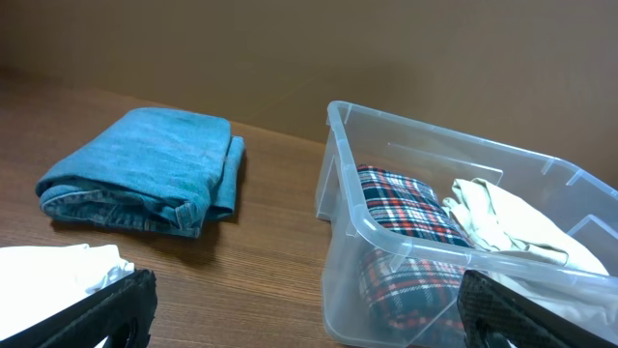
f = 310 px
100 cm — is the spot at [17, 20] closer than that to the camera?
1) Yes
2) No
1
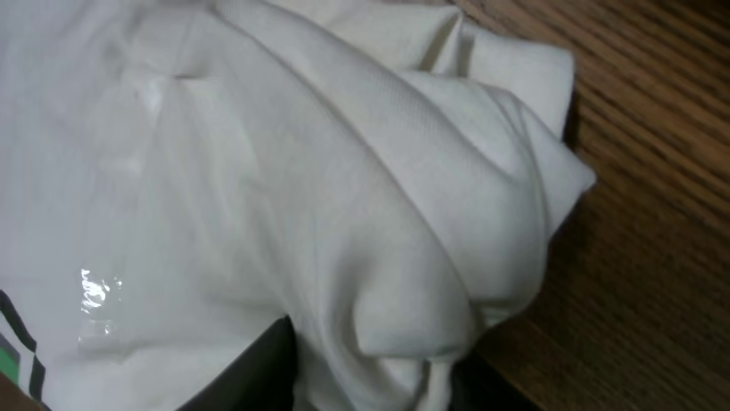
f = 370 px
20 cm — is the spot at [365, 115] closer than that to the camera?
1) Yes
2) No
1
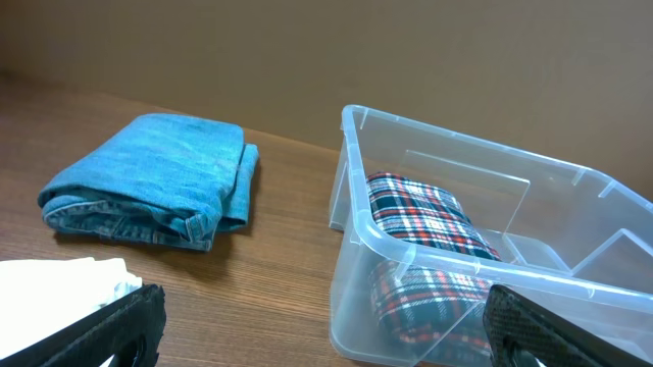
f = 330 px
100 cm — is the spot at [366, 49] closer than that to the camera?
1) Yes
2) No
1
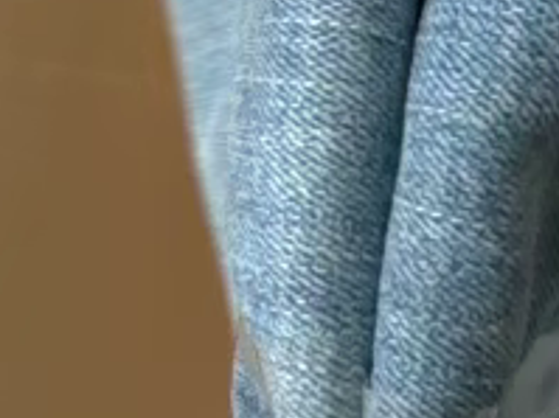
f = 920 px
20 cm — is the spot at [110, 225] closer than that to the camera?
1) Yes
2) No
2
